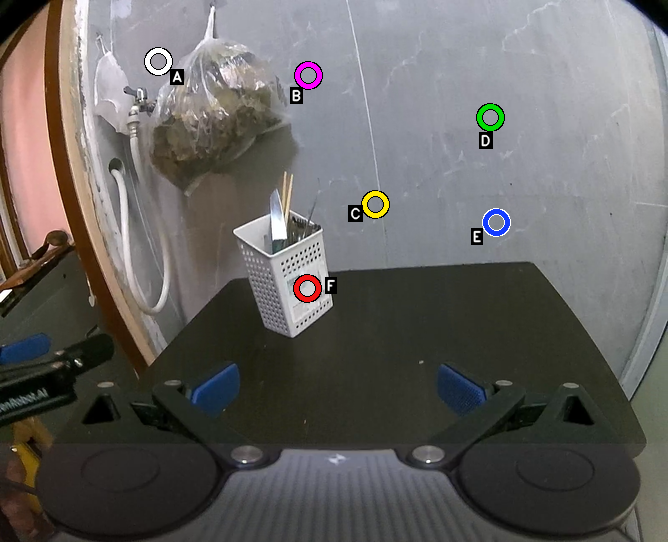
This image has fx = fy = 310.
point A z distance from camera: 52.3 centimetres.
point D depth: 47.1 centimetres.
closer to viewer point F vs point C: Point F.
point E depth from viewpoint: 56.3 centimetres.
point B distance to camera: 50.2 centimetres.
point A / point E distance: 86.6 centimetres.
